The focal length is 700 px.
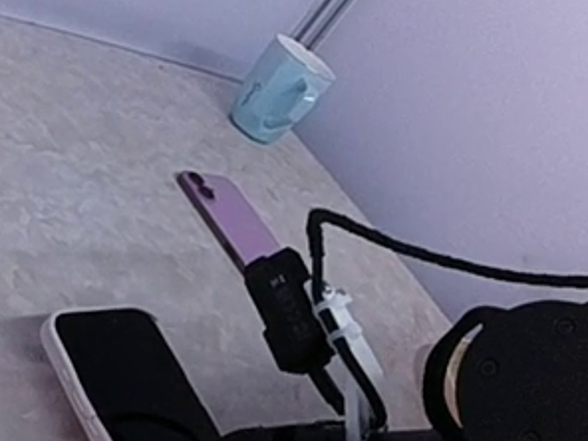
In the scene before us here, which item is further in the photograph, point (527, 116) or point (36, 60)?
point (527, 116)

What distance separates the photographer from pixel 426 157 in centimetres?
91.4

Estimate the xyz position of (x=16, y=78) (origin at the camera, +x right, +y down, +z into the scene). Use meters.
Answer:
(-0.235, -0.126, 0.564)

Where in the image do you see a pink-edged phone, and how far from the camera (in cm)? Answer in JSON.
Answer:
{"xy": [114, 392], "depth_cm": 32.8}

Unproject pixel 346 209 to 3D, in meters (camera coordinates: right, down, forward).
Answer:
(0.063, -0.013, 0.847)

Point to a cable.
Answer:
(513, 273)

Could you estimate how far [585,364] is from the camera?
20.3 cm

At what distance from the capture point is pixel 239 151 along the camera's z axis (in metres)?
0.759

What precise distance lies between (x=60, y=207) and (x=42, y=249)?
0.053 m

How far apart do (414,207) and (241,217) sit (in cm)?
36.0

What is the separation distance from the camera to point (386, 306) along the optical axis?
27.81 inches

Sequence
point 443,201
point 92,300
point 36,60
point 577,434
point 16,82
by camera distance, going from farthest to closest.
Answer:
point 443,201 > point 36,60 > point 16,82 > point 92,300 > point 577,434

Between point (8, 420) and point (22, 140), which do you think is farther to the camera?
point (22, 140)

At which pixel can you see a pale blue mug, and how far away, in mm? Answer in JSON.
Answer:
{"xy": [277, 90], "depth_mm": 770}

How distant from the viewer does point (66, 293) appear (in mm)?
405

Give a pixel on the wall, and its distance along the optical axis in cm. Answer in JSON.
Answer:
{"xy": [571, 4], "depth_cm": 80.8}

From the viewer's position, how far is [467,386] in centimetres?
21.0

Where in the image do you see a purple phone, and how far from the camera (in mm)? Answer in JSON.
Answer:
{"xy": [229, 217], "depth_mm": 608}

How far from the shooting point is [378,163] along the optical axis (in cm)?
95.1

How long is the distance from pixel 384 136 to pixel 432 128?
0.233 ft

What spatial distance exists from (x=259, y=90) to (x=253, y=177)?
11.7 cm

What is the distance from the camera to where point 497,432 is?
0.200 metres
